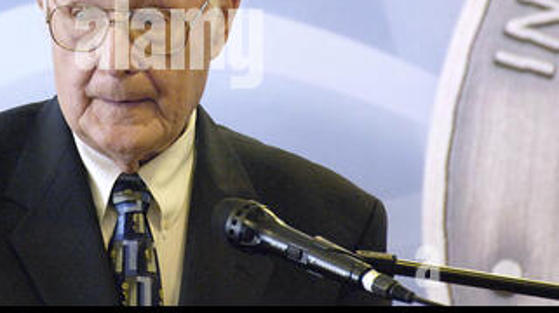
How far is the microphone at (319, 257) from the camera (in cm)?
209.0
